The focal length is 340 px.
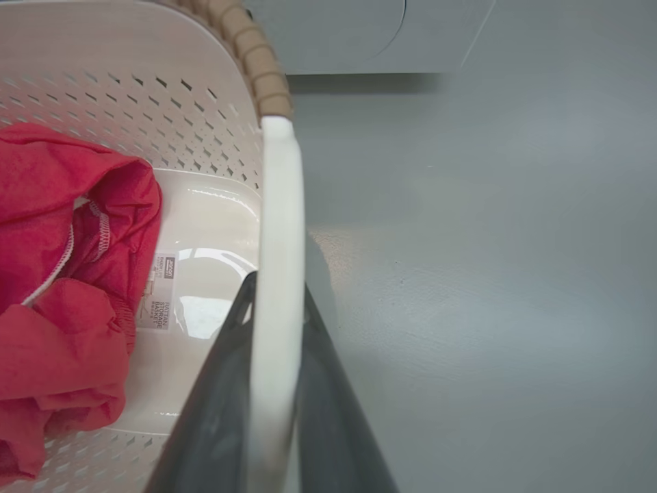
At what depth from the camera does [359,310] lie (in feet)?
0.725

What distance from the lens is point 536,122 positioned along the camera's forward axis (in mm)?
250

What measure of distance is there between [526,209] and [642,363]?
0.378 ft

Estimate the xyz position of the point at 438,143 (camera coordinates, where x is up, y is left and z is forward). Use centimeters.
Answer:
(7.0, -7.4, 24.6)

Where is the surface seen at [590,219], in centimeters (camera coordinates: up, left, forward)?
(1.7, -16.7, 23.5)

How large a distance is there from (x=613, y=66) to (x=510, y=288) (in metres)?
0.175

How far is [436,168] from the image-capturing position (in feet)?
0.797

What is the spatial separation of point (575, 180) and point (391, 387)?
0.181m

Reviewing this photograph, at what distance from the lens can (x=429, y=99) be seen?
247 mm

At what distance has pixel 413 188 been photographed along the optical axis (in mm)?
240

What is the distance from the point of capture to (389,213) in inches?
9.29

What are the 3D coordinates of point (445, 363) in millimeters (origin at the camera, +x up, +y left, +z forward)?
(-74, -73, 217)

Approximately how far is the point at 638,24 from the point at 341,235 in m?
0.266

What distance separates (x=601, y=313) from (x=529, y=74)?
16.6cm

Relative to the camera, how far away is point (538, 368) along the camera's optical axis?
8.52 inches

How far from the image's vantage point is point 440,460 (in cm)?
20.2

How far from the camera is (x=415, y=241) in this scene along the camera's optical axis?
0.233m

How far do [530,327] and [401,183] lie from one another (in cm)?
12.3
